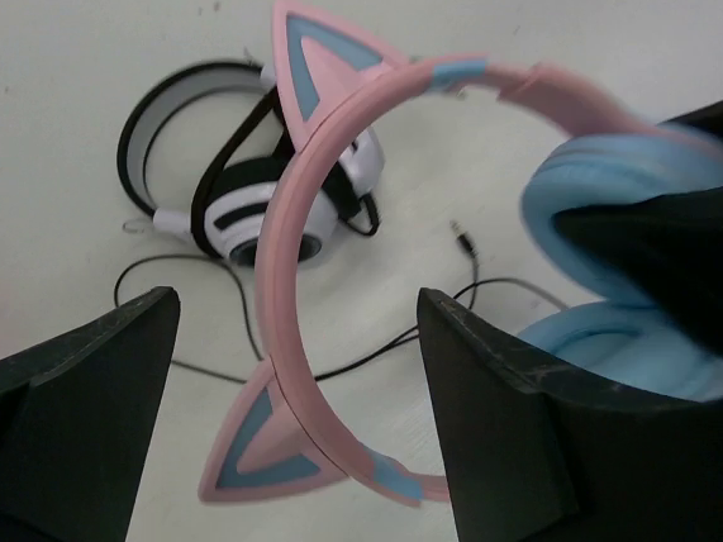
Input: Which of the image's two halves, left or right, should you print if you want the white-and-black headphones out of the print?
Output: Right.
Input: Which of the white-and-black headphones or the cat ear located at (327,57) could a straight wire from the camera reach using the shorter length?
Output: The cat ear.
Input: Does reaching the white-and-black headphones with the camera take a longer move than reaching the cat ear?
Output: Yes.
Input: If you covered the right half of this photo with your hand, would most of the white-and-black headphones still be visible?
Output: Yes.
